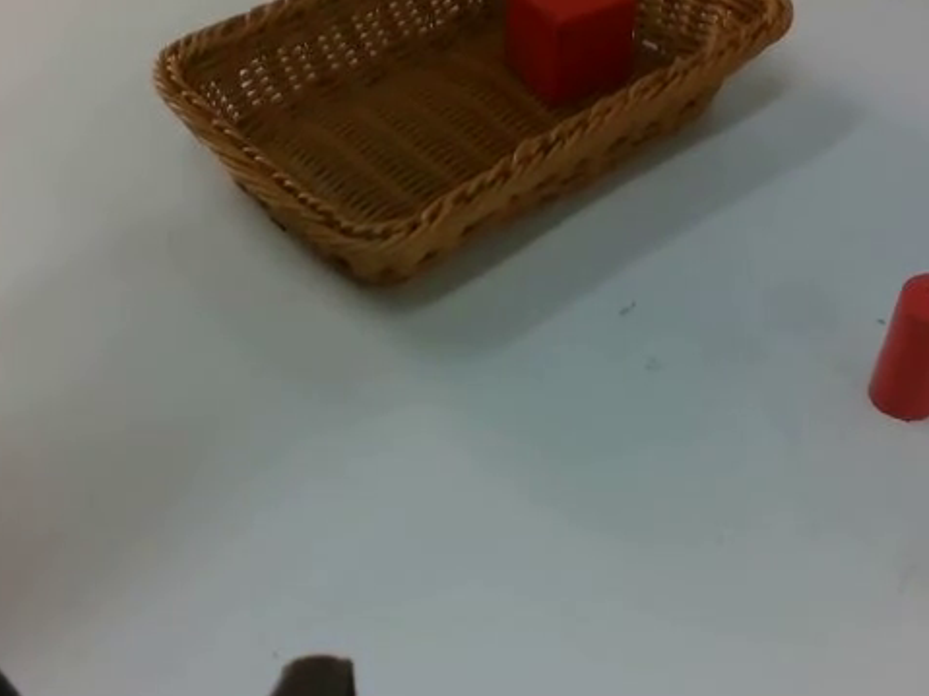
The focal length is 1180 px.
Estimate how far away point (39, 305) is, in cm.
58.5
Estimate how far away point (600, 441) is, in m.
0.509
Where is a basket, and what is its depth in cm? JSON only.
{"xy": [359, 101], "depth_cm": 66.4}
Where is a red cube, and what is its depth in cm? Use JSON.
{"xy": [571, 14], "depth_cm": 61.1}
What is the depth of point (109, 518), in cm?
49.4
